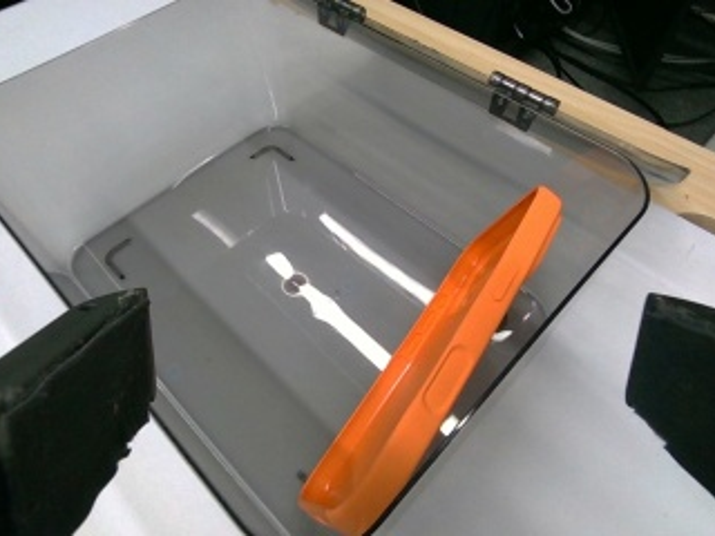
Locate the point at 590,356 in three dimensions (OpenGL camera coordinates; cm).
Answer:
(11.3, -4.3, -23.8)

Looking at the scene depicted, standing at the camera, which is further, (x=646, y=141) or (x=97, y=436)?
(x=646, y=141)

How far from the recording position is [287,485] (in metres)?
0.204

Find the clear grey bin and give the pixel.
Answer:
(14, 168)

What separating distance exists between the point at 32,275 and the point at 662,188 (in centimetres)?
39.0

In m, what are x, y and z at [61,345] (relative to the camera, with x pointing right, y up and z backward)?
(-0.040, -0.010, -0.064)

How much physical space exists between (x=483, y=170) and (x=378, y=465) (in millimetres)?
204

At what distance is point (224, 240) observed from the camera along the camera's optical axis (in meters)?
0.278

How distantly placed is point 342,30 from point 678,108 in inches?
61.65

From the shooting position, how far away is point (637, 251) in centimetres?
27.3

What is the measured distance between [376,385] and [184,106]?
19.3 centimetres

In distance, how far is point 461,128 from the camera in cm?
26.7

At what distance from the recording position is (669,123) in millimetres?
1405

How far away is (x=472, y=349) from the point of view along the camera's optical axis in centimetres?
16.0

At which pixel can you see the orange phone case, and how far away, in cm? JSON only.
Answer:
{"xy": [443, 369], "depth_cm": 15.5}

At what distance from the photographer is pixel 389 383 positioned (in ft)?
0.726

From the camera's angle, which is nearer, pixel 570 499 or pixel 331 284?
pixel 570 499

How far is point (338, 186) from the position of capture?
30.0 centimetres

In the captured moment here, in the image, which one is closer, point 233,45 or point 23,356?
point 23,356
